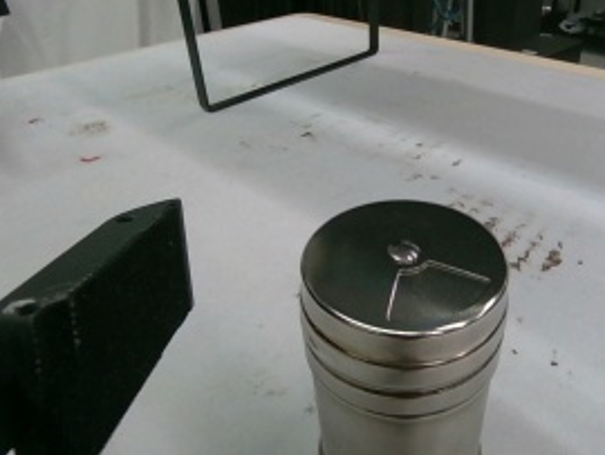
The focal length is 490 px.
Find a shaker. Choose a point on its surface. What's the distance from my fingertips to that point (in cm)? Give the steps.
Where the fingertips would meet: at (408, 217), depth ≈ 11.2 cm
Shaker: at (404, 335), depth ≈ 8.0 cm
Forward = object depth − fingertip depth = 8.0 − 11.2 = -3.2 cm
Right of the fingertips ≈ -0.3 cm
Down from the fingertips ≈ 1.7 cm
Straight-line distance = √(forward² + right² + down²) = √((-3.2)² + (-0.3)² + 1.7²) = 3.6 cm
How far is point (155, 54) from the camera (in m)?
0.502
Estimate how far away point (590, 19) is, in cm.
285.4
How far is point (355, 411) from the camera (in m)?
0.093
